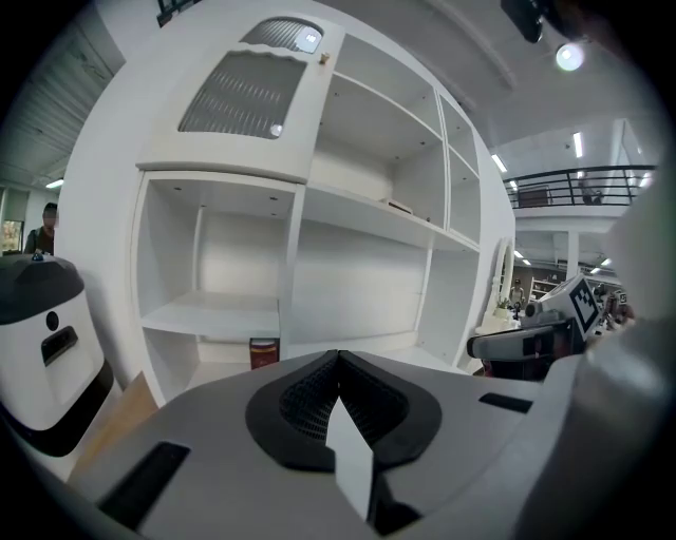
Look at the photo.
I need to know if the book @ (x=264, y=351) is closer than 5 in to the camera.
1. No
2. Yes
1
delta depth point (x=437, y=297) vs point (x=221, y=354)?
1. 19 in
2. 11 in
2
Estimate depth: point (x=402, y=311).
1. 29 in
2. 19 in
1
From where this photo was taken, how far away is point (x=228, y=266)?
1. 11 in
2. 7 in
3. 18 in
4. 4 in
3
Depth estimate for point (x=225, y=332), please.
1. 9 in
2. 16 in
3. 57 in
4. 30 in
1
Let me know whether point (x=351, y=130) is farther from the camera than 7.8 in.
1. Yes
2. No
1
